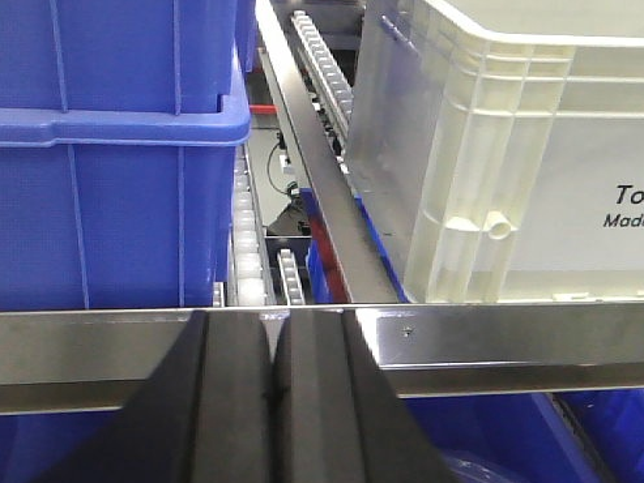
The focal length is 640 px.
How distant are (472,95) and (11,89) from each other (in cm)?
28.3

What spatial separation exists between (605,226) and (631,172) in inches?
1.88

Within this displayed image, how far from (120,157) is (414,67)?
24.6 centimetres

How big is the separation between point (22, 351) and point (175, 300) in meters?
0.12

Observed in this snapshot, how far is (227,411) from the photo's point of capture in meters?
0.09

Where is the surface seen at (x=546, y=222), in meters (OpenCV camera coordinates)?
(0.165, -0.015, 0.497)

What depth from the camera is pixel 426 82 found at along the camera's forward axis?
0.49 metres

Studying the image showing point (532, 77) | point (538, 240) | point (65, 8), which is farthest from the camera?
point (538, 240)

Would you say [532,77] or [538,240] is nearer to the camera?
[532,77]

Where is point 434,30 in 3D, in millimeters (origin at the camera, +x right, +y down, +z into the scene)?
(80, -151, 464)

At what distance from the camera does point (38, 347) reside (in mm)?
477

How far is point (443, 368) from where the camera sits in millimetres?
552

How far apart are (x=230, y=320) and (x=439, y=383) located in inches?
18.66

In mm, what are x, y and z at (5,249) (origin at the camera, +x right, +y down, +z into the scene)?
(-212, 6, 427)

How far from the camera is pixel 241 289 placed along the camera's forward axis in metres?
0.56

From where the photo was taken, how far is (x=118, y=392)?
516mm

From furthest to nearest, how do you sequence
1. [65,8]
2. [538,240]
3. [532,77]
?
[538,240]
[532,77]
[65,8]

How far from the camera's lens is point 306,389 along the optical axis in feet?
0.31

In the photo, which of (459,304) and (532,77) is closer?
(532,77)

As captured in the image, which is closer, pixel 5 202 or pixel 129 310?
pixel 5 202

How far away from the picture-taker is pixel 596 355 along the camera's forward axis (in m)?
0.57

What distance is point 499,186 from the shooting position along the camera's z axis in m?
0.47

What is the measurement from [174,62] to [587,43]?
0.25 m
